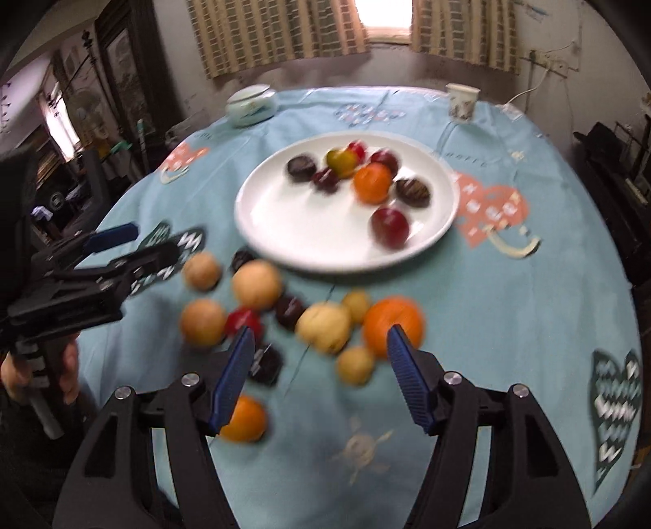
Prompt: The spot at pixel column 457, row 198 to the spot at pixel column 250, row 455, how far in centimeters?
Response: A straight line from the spot at pixel column 457, row 198 to the spot at pixel column 250, row 455 would be 30.0 centimeters long.

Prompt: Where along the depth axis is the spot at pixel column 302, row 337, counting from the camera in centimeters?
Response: The estimated depth of the spot at pixel column 302, row 337 from the camera is 18.1 centimeters.

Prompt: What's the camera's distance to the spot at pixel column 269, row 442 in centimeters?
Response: Relative to the camera, the spot at pixel column 269, row 442 sits at a depth of 14.9 centimeters.

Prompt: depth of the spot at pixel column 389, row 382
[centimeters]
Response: The distance from the camera to the spot at pixel column 389, row 382 is 16.8 centimeters.

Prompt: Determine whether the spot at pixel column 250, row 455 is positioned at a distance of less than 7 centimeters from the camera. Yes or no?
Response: no

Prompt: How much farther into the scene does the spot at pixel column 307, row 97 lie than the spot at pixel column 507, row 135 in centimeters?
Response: Taking the spot at pixel column 507, row 135 as the reference, the spot at pixel column 307, row 97 is farther away by 23.3 centimeters.

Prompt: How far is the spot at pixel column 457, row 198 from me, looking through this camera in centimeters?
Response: The camera sees the spot at pixel column 457, row 198 at a depth of 22.7 centimeters.

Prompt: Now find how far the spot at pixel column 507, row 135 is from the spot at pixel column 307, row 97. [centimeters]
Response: A straight line from the spot at pixel column 307, row 97 to the spot at pixel column 507, row 135 would be 53.1 centimeters long.

